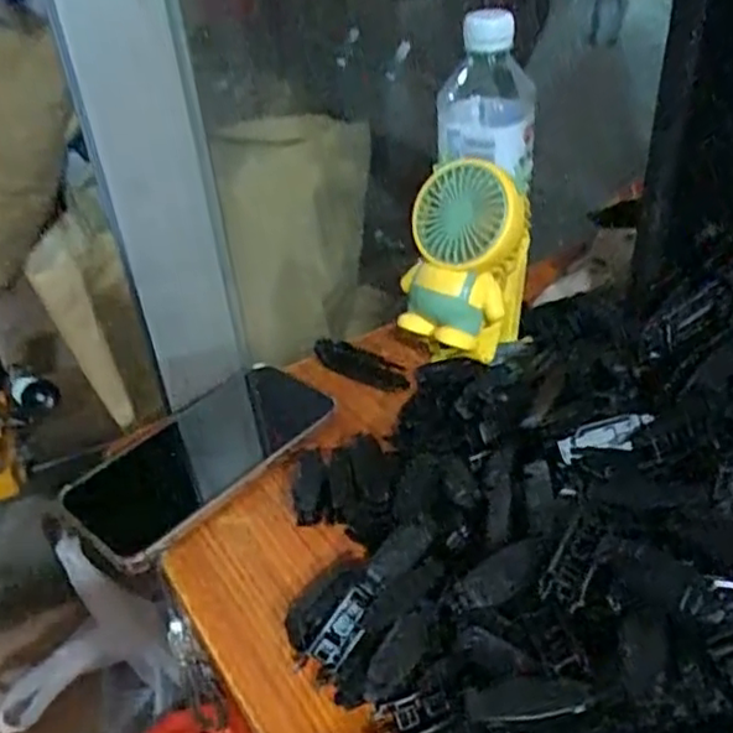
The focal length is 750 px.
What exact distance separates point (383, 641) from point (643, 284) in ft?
0.893

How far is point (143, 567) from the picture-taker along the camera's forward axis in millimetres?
408

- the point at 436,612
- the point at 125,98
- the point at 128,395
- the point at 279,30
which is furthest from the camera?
the point at 128,395

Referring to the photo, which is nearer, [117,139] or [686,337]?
[686,337]

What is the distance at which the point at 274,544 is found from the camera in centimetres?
41.6

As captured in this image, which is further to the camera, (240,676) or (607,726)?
(240,676)

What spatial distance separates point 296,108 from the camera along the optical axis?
85.9 centimetres

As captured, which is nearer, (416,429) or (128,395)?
(416,429)

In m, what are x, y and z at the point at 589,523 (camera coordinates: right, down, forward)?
(0.096, 0.067, 0.322)

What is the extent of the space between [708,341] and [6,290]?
1.660 meters

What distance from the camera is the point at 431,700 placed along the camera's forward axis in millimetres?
314

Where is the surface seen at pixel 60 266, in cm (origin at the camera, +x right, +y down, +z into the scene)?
(-25.9, -8.4, 63.7)

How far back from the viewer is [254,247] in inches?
33.76

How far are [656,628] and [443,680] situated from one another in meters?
0.088

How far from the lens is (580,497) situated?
0.338m

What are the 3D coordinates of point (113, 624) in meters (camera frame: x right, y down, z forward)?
(-0.309, 0.315, 0.920)

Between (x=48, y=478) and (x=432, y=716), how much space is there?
1096 mm

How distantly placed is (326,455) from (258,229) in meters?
0.460

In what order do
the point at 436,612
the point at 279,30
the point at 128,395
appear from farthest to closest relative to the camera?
the point at 128,395 > the point at 279,30 > the point at 436,612

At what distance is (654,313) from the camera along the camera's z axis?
435 millimetres

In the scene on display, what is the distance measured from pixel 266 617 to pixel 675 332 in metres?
0.266

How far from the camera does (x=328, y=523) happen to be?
421 millimetres

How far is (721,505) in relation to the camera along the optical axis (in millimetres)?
313
